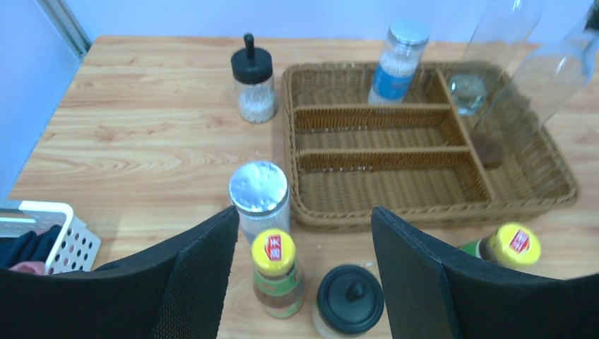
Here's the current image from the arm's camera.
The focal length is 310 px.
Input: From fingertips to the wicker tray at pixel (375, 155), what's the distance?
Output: Something like 308 millimeters.
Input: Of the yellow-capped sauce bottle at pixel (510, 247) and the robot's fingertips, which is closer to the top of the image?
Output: The robot's fingertips are closer to the top edge than the yellow-capped sauce bottle at pixel (510, 247).
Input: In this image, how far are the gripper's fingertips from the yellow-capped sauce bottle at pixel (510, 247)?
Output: Roughly 178 millimeters.
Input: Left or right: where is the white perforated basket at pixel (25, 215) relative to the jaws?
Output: Left for the white perforated basket.
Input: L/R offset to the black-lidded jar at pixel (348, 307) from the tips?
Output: 40 millimeters right, approximately.
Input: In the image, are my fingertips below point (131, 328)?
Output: No.
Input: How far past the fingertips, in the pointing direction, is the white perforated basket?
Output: Roughly 101 millimeters.
